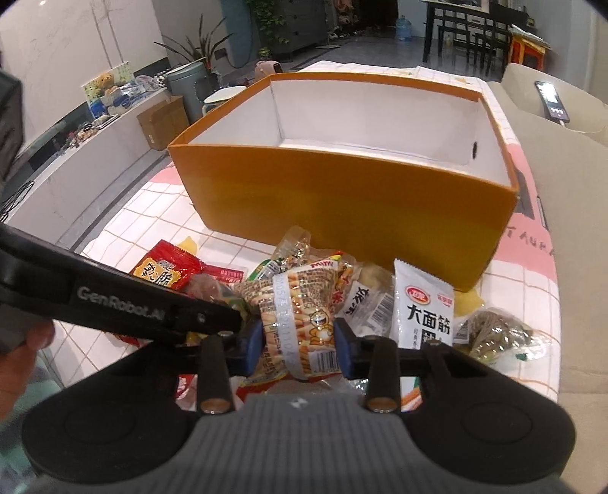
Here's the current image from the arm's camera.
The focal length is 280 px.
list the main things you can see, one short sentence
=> I can see a big open box, a pile of snack packets, a black gripper, a checked cloth, a sofa, a phone and some potted plants.
Which is farther out, the orange box @ x=342, y=198 or point x=460, y=136?
=> Point x=460, y=136
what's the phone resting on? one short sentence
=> The phone is on the cream sofa at the right.
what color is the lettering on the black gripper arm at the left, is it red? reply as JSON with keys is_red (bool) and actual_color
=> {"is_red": false, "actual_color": "white"}
